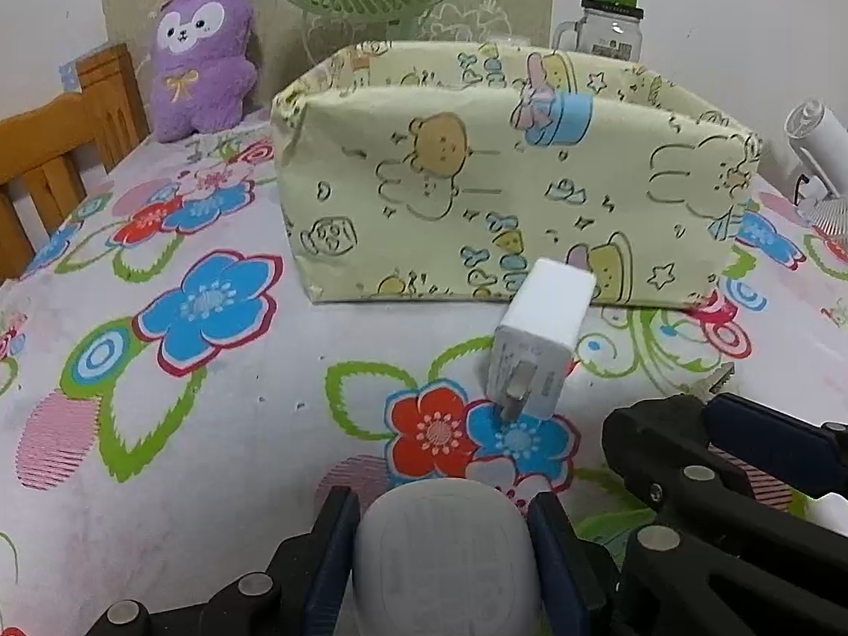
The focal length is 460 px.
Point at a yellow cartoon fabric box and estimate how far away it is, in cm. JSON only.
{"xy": [432, 167], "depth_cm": 15.2}
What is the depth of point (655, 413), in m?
0.136
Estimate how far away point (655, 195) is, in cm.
15.7
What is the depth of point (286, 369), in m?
0.184
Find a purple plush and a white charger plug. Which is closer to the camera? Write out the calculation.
Purple plush: pixel (205, 77), depth ≈ 37.0 cm
White charger plug: pixel (536, 335), depth ≈ 14.2 cm
Comparison: 14.2 < 37.0
Answer: white charger plug
